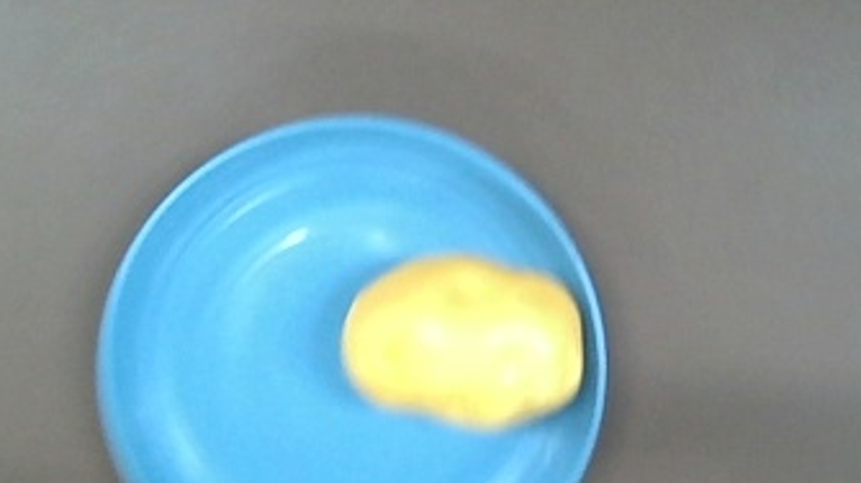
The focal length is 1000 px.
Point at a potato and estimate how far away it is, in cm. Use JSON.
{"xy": [458, 342], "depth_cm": 35.9}
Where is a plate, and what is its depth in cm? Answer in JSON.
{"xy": [250, 438], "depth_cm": 40.8}
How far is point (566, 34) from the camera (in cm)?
39.1
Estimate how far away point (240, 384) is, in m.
0.405
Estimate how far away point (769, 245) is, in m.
0.404
